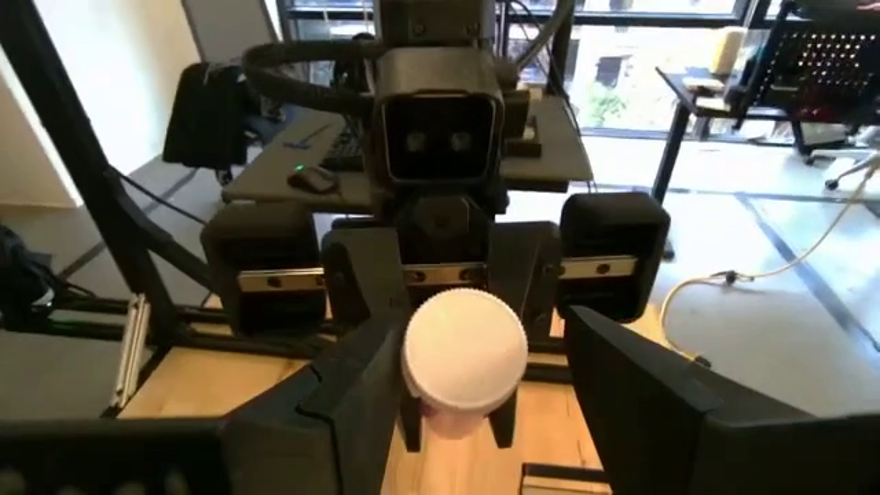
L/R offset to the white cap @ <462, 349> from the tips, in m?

Left by 0.008m

